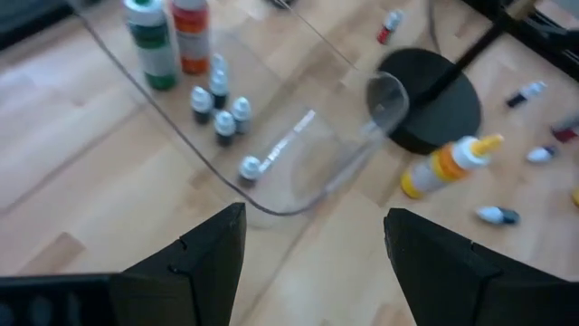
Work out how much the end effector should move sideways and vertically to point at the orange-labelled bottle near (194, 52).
11.2 cm left and 6.2 cm up
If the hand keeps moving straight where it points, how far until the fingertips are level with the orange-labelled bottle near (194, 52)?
22.5 cm
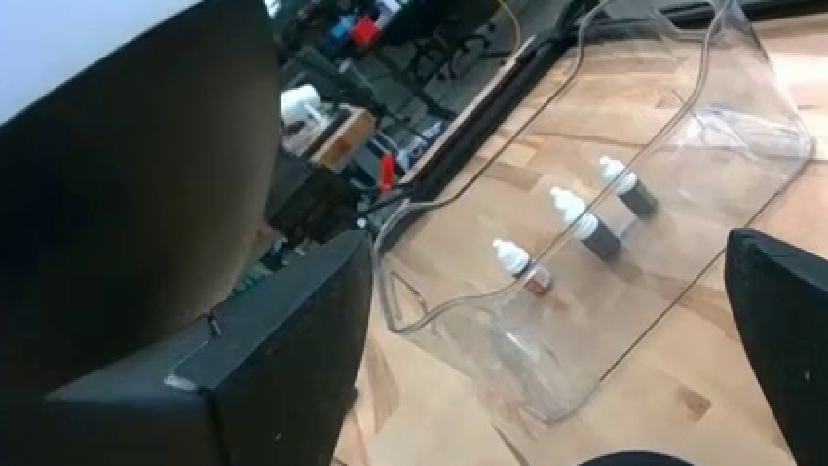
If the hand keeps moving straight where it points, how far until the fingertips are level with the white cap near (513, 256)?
29.8 cm
